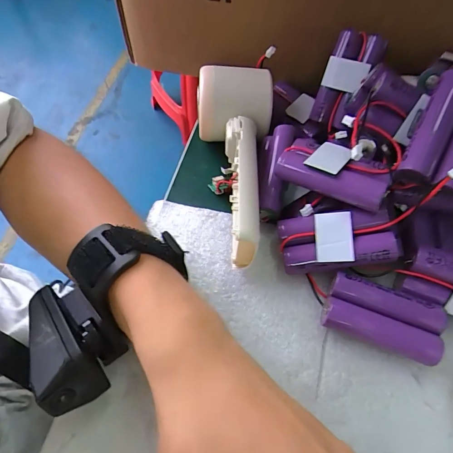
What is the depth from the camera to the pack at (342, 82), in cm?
25.5
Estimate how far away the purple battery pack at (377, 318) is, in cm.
19.9
